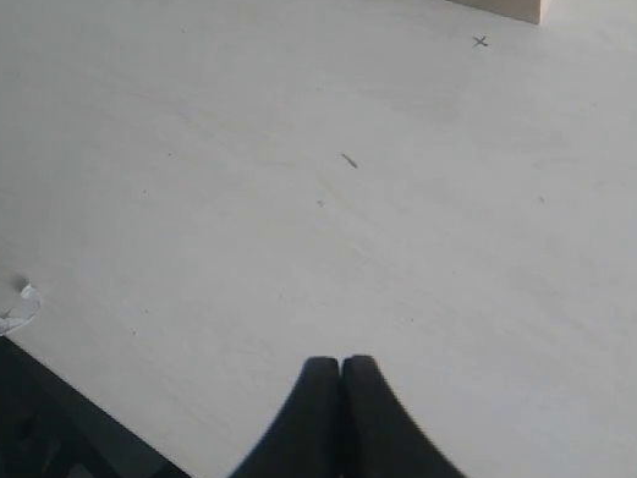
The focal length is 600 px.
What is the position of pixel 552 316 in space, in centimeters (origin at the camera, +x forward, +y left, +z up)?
(32.4, -12.6, -4.2)

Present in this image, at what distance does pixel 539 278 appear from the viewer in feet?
1.082

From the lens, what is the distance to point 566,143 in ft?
1.107

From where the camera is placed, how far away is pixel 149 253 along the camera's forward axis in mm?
415

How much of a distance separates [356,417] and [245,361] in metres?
0.296

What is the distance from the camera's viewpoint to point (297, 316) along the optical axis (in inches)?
14.66

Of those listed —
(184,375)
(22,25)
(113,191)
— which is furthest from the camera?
(22,25)

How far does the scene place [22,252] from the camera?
0.450 m

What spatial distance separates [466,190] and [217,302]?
0.172 metres

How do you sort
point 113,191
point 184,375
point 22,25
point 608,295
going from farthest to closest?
point 22,25 > point 113,191 > point 184,375 > point 608,295

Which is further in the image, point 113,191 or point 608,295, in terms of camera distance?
point 113,191

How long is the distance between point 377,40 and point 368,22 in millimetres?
15

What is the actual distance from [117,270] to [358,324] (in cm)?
17.6

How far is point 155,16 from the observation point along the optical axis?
0.449 m

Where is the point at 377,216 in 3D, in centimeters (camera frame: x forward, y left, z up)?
(36.6, -3.6, 1.3)

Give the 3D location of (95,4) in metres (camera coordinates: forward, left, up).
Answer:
(0.470, 0.170, 0.180)

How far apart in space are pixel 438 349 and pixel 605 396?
8.8cm

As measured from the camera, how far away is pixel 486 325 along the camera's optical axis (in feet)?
1.098

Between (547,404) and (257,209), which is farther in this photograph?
(257,209)

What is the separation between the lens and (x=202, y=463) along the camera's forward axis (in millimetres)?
377

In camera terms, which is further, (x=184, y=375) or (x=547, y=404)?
(x=184, y=375)

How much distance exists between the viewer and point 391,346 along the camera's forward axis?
35.0 centimetres

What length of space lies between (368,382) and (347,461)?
0.043ft
